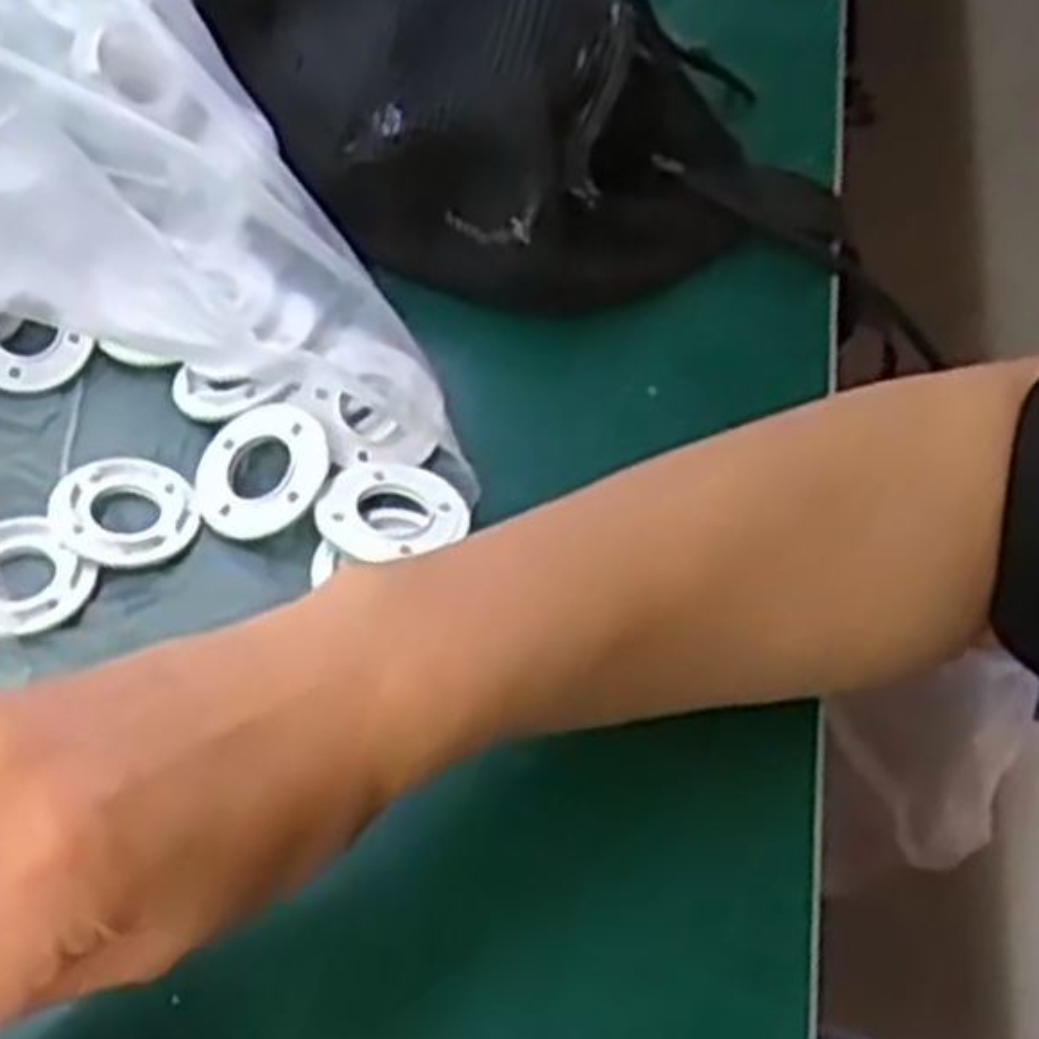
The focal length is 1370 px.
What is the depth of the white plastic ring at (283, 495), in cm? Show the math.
Endpoints: (263, 404), (263, 540)
True size ≈ 4.1 cm
Size in the image = 540 - 404 = 136 px
Depth = focal length × true size / size in the image = 1370 × 4.1 / 136 = 41.3 cm
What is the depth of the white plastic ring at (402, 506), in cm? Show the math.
Endpoints: (314, 512), (471, 512)
True size ≈ 4.7 cm
Size in the image = 471 - 314 = 157 px
Depth = focal length × true size / size in the image = 1370 × 4.7 / 157 = 41.0 cm
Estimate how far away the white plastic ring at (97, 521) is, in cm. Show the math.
Endpoints: (47, 519), (201, 520)
True size ≈ 4.7 cm
Size in the image = √((201 - 47)² + (520 - 519)²) = 154 px
Depth = focal length × true size / size in the image = 1370 × 4.7 / 154 = 41.8 cm
